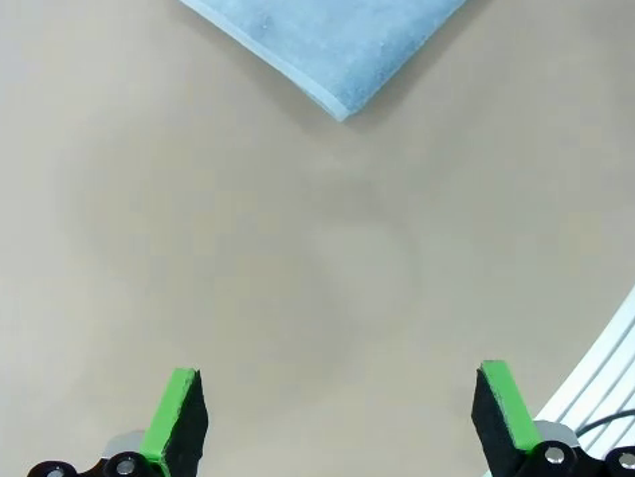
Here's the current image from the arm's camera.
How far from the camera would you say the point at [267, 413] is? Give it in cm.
About 32 cm.
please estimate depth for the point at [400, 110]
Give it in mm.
Close to 299 mm.
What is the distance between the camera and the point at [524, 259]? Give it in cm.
Depth: 30 cm.
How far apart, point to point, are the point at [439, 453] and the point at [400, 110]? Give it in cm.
24 cm
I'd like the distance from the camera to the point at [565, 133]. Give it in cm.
29 cm, roughly.
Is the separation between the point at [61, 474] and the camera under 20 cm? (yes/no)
yes
